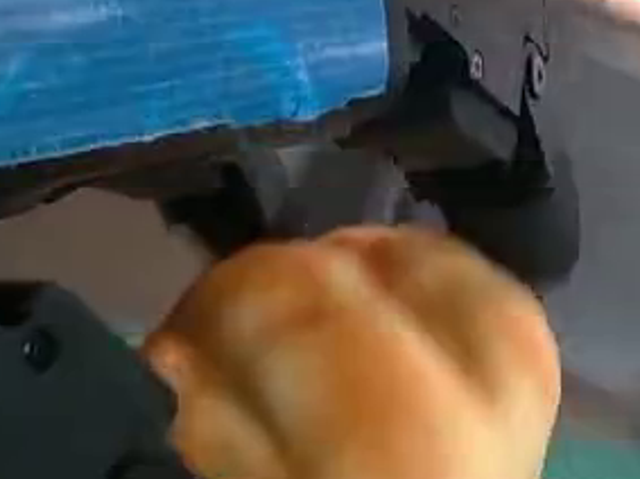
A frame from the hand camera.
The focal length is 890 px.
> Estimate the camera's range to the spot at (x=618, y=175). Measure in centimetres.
92.7 centimetres
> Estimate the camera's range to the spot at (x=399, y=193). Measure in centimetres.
106.5 centimetres
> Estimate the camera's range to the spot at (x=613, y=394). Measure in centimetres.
102.0 centimetres
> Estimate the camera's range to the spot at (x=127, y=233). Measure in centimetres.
181.4 centimetres
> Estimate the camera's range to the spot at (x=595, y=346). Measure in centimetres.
100.5 centimetres
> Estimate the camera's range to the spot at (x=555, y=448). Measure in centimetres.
43.4 centimetres
